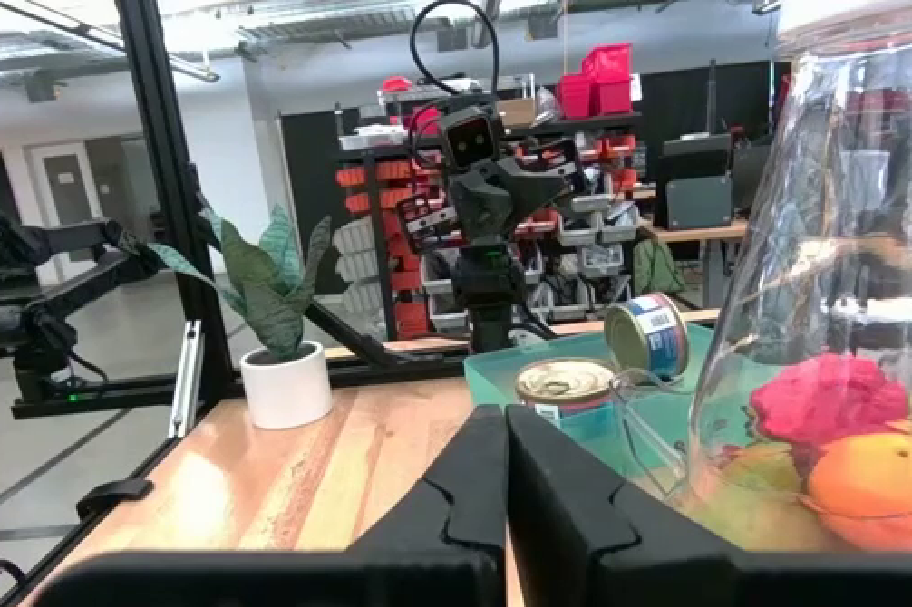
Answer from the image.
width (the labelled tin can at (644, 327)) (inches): 2.8
